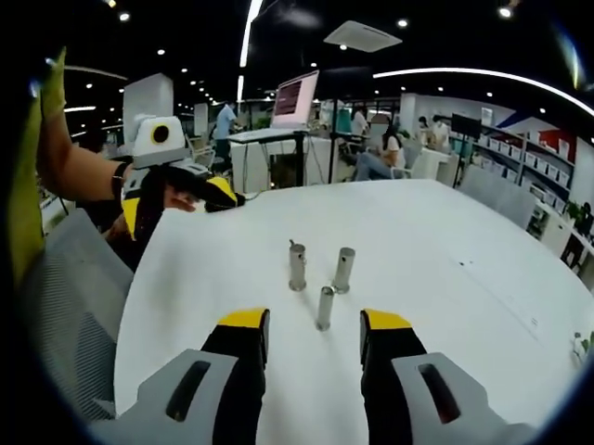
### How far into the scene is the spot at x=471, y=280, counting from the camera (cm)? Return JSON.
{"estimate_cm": 25.4}

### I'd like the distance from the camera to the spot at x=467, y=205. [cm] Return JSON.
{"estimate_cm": 59.8}

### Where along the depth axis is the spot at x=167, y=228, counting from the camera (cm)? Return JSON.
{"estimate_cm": 37.9}

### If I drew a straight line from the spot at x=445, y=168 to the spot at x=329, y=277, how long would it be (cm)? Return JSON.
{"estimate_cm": 401.6}

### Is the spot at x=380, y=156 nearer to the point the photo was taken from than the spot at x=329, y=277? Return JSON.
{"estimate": false}

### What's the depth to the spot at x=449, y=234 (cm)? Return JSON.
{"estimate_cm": 39.7}

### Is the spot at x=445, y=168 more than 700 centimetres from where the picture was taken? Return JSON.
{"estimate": false}

